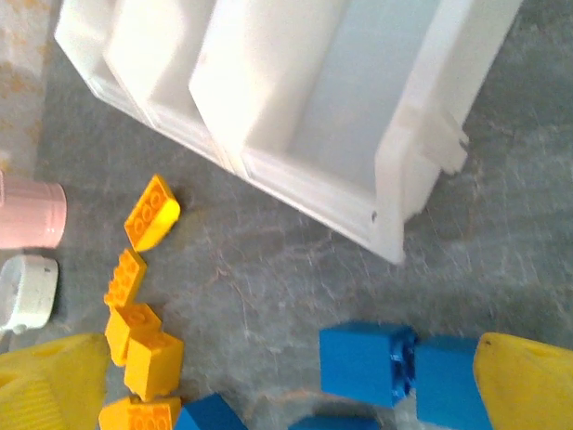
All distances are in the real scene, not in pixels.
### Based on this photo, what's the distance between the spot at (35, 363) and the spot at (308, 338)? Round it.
They're about 18 centimetres apart.

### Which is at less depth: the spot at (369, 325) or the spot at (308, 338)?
Should be the spot at (369, 325).

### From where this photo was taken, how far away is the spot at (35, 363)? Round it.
Estimated at 7 centimetres.

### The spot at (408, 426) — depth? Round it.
Estimated at 19 centimetres.

